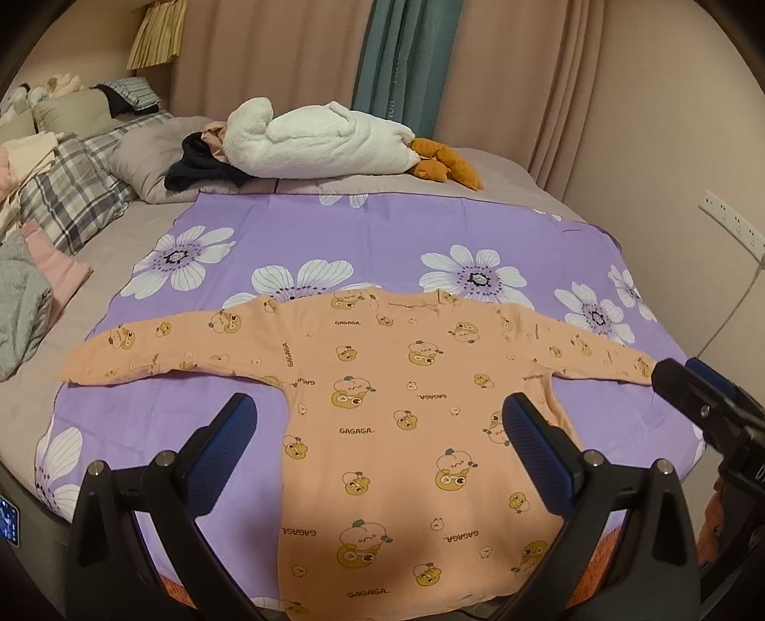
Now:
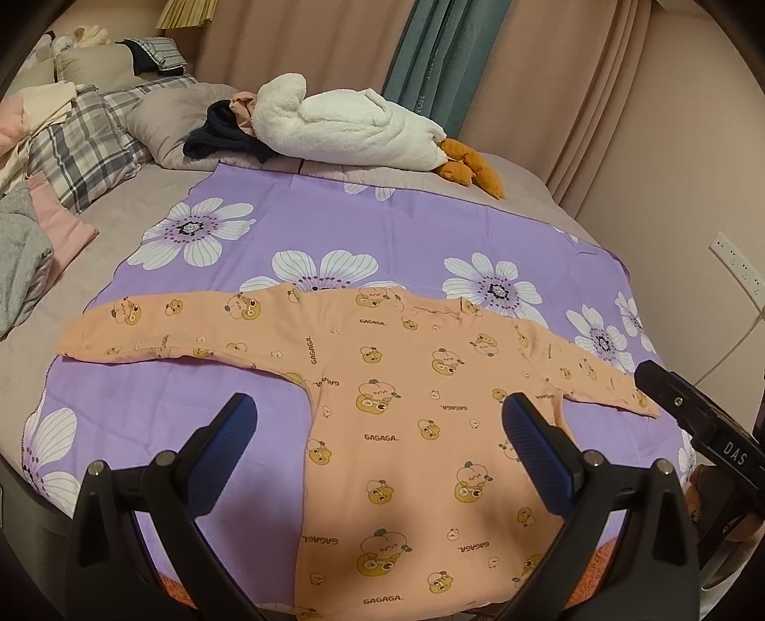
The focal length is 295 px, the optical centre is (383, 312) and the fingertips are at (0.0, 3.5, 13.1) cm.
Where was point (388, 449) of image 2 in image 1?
[363, 441]
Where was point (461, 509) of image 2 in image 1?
[444, 498]
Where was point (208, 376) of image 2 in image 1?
[195, 386]
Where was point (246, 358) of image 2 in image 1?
[228, 366]
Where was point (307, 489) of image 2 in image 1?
[284, 483]
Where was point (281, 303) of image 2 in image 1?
[259, 314]
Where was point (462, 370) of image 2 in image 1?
[441, 360]
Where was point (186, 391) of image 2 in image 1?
[175, 401]
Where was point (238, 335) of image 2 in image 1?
[221, 347]
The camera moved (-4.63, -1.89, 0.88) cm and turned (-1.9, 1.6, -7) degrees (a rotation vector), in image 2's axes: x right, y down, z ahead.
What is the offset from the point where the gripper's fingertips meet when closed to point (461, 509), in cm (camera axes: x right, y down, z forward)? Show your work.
Same point in image 1: (444, 498)
Lens distortion: too large to triangulate
Depth ≈ 23.2 cm
Right of the camera ≈ 7.6 cm
Down from the camera ≈ 19.2 cm
Offset = (right, down, depth) - fingertips = (7.6, 19.2, 23.2) - (0.0, 3.5, 13.1) = (7.6, 15.7, 10.1) cm
Between the fingers? no
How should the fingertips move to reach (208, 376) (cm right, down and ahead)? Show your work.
Same point in image 1: (195, 386)
Lens distortion: too large to triangulate
Depth ≈ 26.7 cm
Right of the camera ≈ -18.5 cm
Down from the camera ≈ 6.7 cm
Offset = (right, down, depth) - fingertips = (-18.5, 6.7, 26.7) - (0.0, 3.5, 13.1) = (-18.5, 3.2, 13.6) cm
Between the fingers? no
